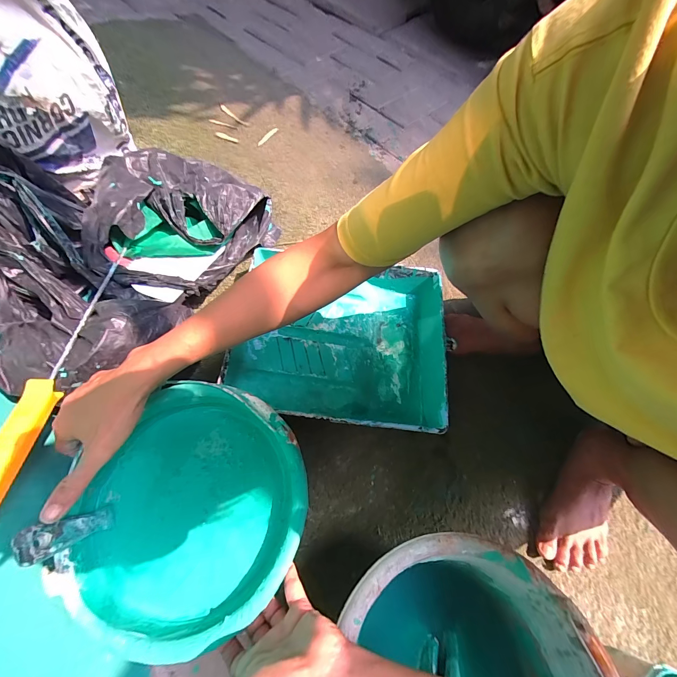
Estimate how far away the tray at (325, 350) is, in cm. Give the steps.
Edges: (220, 371), (447, 369)
Actual size: about 38.6 cm
Size in the image = sqrt((447 - 220)^2 + (371 - 369)^2) = 227 px
Focal length: about 310 px
Distance = focal length * actual size / size in the image = 310 * 38.6 / 227 = 52.7 cm
